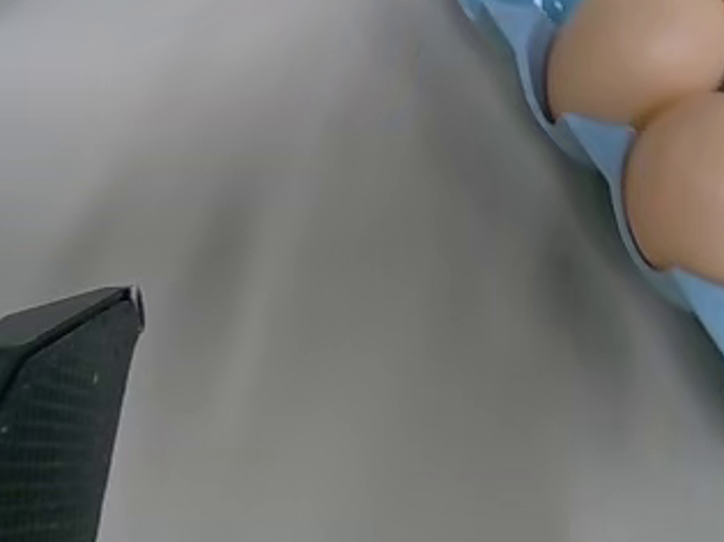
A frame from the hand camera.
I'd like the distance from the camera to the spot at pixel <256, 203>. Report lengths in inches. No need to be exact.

Approx. 10 in

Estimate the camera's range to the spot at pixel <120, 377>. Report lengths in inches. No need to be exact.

Approx. 4 in

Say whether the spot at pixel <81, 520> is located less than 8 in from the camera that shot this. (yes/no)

Yes

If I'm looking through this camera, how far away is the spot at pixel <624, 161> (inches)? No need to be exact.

Approx. 8 in

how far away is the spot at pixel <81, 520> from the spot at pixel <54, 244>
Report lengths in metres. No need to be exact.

Approx. 0.17 m

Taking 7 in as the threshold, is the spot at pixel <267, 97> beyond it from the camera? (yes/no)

Yes

